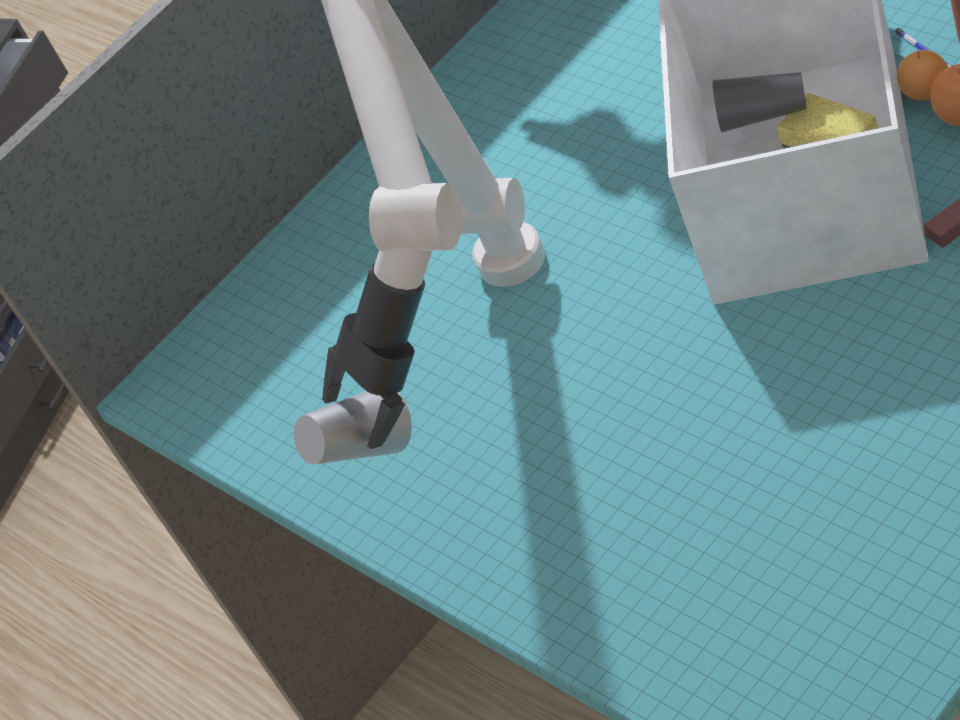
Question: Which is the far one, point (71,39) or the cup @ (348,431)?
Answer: Point (71,39)

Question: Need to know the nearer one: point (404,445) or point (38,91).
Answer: Point (404,445)

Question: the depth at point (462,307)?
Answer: 2.72 meters

